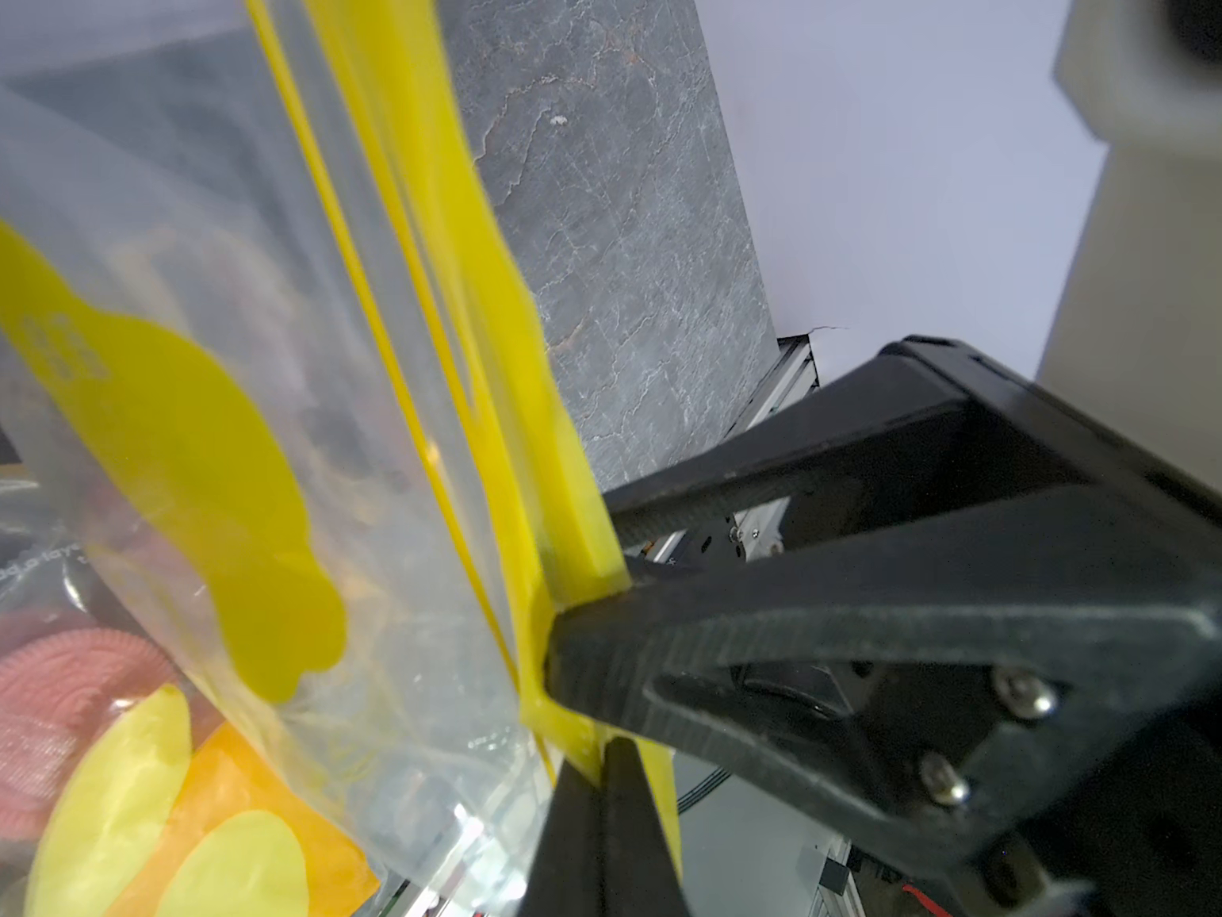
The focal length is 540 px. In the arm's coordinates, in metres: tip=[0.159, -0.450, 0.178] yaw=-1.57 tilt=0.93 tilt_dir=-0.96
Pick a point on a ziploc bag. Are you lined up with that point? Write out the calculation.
Ziploc bag: at (45, 795)
Where the gripper would land if it went straight down: (282, 616)
Offset right in the image: about -0.064 m
Offset up in the image: about -0.021 m
Image right, in the arm's axes = (cos(yaw), sin(yaw)) = (cos(-1.57), sin(-1.57)) = (0.001, -1.000)
Image up, in the arm's axes = (-sin(yaw), cos(yaw)) = (1.000, 0.001)
Move = offset right * image right + offset up * image up = -0.064 * (0.001, -1.000) + (-0.021) * (1.000, 0.001) = (-0.021, 0.064) m
Goal = tip + move = (0.159, -0.450) + (-0.021, 0.064) = (0.138, -0.386) m
Distance to move = sqrt((-0.021)^2 + 0.064^2) = 0.067 m
Lined up (within 0.02 m)? 0.067 >= 0.02, so no
